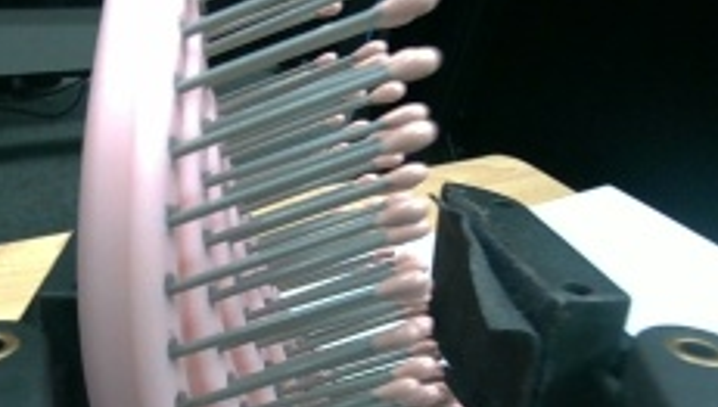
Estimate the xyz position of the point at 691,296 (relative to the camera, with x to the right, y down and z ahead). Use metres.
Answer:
(0.212, 0.062, 0.469)

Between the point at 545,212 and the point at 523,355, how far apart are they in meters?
0.461

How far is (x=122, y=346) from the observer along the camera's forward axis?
62 mm

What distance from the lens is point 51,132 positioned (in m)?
1.805

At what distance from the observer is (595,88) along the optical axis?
1.314 metres

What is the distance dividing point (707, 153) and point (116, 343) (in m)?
1.267

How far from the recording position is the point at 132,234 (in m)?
0.063

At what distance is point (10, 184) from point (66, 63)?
0.323 m

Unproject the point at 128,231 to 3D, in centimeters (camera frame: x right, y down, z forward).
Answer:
(-2.2, 0.3, 6.3)

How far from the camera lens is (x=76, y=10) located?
5.030 ft

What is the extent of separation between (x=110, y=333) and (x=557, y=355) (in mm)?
50

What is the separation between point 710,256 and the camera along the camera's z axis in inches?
20.66

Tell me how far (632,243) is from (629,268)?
3.7cm

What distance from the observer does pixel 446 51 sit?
144.6cm

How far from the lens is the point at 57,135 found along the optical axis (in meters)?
1.793

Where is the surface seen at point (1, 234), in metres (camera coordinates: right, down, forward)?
(-0.773, 0.063, 1.366)

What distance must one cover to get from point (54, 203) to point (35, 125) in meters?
0.411

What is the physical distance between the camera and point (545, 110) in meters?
1.390

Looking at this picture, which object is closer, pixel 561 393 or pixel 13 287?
pixel 561 393
